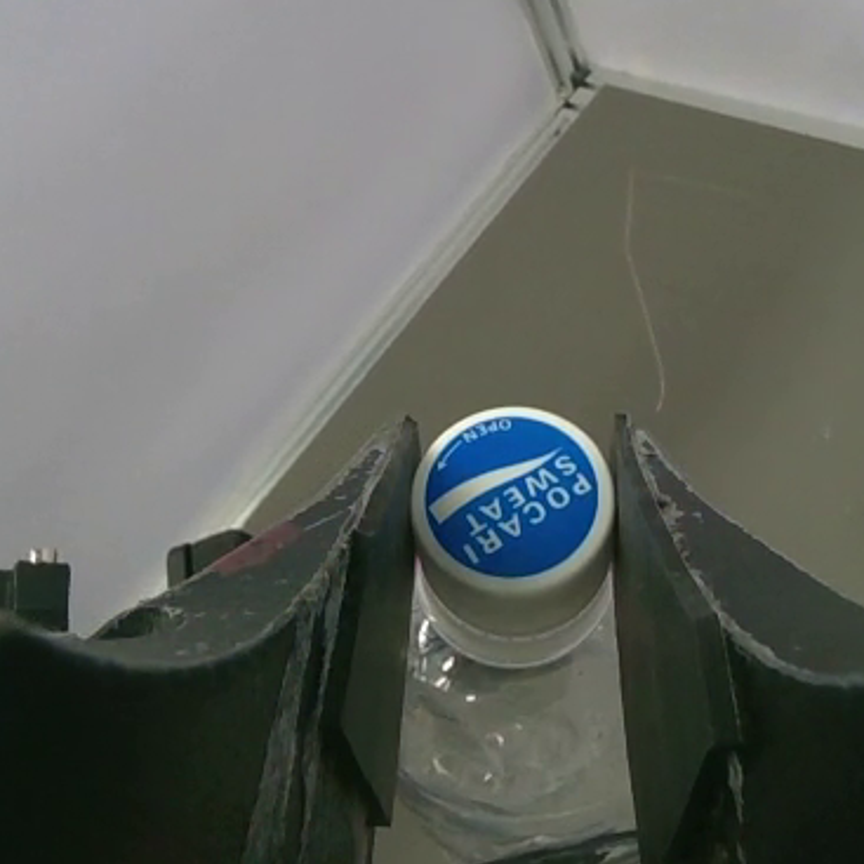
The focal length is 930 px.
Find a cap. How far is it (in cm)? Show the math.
Position in the image: (512, 502)
Edges: (513, 408), (513, 665)
Size in the image = 665 - 408 = 257 px
Physical size ~ 3.8 cm
Distance from the camera = focal length * physical size / size in the image = 930 * 3.8 / 257 = 13.8 cm
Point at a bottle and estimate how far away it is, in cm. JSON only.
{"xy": [533, 596], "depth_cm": 12.1}
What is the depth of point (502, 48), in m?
0.86
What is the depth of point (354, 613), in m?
0.08
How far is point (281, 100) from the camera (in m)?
0.69
